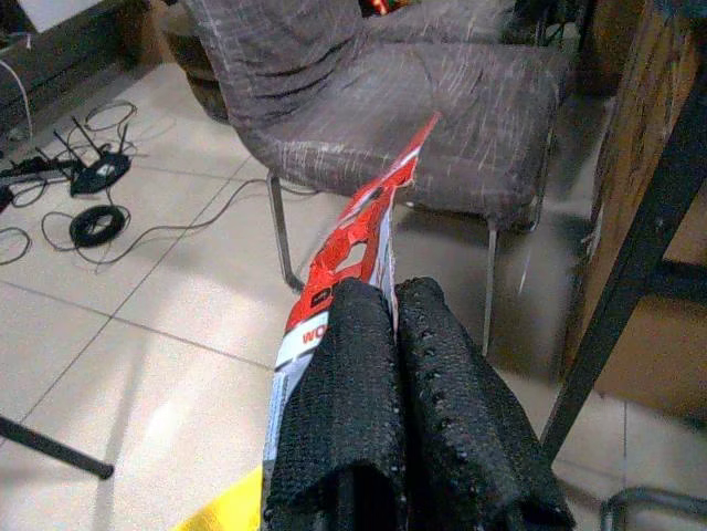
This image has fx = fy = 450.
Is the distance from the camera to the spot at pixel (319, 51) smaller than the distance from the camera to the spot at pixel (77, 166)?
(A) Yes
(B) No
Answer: A
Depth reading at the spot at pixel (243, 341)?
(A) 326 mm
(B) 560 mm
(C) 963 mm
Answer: C
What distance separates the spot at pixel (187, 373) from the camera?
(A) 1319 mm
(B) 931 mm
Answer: B
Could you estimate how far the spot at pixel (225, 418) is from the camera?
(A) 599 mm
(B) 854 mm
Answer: B
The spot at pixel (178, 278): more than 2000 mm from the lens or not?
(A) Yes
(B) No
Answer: B
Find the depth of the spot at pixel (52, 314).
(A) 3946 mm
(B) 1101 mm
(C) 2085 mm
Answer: B
